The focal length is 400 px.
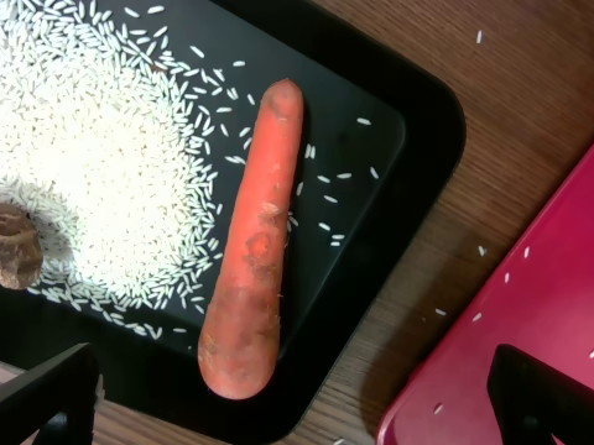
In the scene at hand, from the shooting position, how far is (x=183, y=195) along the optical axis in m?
0.197

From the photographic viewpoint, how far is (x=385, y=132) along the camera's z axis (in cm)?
19.6

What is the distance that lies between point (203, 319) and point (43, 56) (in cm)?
14.5

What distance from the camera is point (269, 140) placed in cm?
17.5

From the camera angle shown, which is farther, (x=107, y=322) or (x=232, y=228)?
(x=107, y=322)

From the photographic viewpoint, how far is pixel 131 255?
0.665ft

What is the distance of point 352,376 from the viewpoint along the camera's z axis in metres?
0.235

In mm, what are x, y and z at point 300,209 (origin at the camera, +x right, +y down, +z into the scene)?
(1, -6, 203)

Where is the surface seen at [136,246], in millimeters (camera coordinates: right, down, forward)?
(-81, 12, 202)

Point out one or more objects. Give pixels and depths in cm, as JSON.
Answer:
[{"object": "carrot", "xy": [254, 247], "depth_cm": 18.2}, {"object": "black tray", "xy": [397, 136], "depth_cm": 19.7}]

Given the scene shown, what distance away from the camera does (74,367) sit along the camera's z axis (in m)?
0.085

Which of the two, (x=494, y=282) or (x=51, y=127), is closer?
(x=51, y=127)

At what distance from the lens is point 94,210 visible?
0.195 metres

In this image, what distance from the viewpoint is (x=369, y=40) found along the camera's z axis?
0.504ft

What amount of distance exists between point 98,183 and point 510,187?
8.23 inches

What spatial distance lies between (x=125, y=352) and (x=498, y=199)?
0.697 feet

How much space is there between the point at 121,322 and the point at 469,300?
0.192 metres
